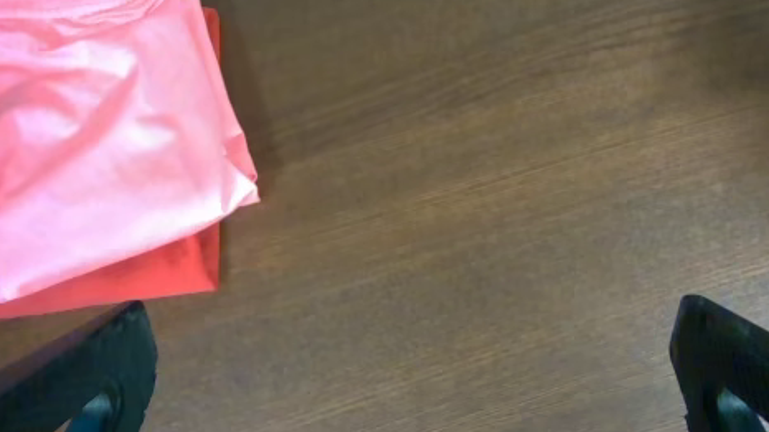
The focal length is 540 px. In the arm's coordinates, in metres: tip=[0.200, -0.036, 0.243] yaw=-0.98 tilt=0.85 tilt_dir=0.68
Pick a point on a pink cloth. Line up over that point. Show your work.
Pink cloth: at (91, 164)
Where the gripper would land: (455, 349)
Error right in the image ≈ -0.212 m
Error up in the image ≈ 0.099 m
Image right, in the arm's axes = (cos(yaw), sin(yaw)) = (cos(-0.98), sin(-0.98)) = (0.557, -0.830)
Image up, in the arm's axes = (-sin(yaw), cos(yaw)) = (0.830, 0.557)
Move = error right * image right + error up * image up = -0.212 * (0.557, -0.830) + 0.099 * (0.830, 0.557) = (-0.036, 0.231) m
New position = tip + move = (0.200, -0.036) + (-0.036, 0.231) = (0.164, 0.195) m
Distance to move = sqrt((-0.036)^2 + 0.231^2) = 0.234 m
Lined up before the move (within 0.02 m)? 0.234 >= 0.02, so no
